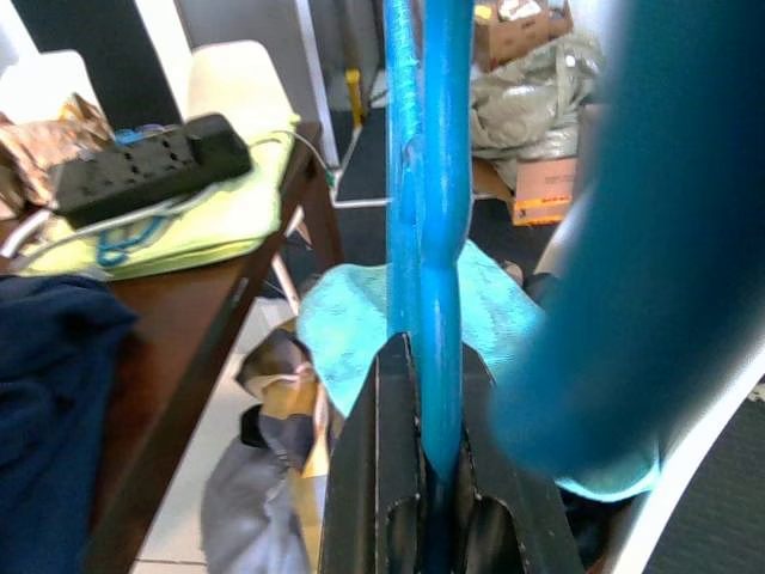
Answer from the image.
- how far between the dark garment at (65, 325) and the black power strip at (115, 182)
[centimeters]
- Approximately 20.5 centimeters.
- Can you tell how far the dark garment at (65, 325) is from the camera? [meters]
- Approximately 0.325 meters.
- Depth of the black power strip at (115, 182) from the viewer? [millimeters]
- Approximately 477 millimeters.
